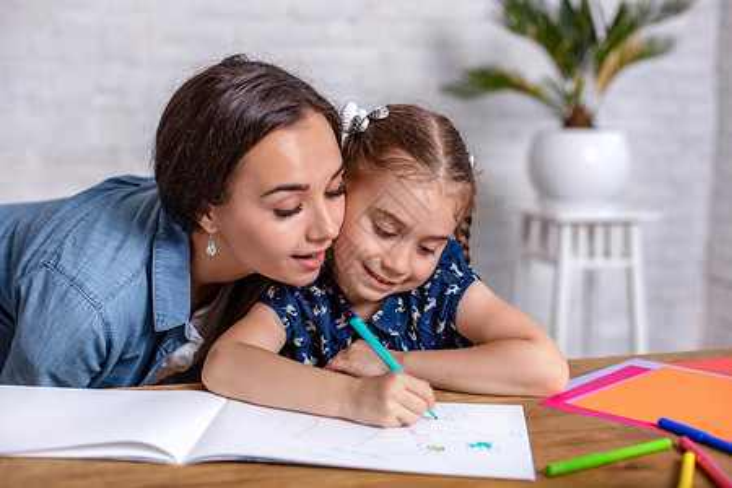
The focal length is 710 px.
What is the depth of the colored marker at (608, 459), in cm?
67.0
